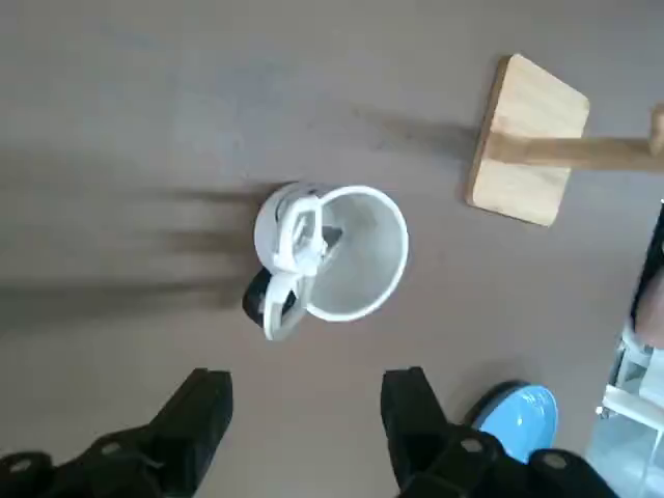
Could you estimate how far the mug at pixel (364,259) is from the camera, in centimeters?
Looks like 32.6 centimeters.
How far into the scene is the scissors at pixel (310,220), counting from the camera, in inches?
Estimated at 9.7 inches.
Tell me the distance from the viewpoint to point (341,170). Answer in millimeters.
Around 355 millimeters.
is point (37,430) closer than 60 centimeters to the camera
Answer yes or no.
Yes
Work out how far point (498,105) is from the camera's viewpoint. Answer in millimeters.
Roughly 412 millimeters from the viewpoint.
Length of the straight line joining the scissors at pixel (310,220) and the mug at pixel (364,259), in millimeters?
I'd say 91 millimeters.
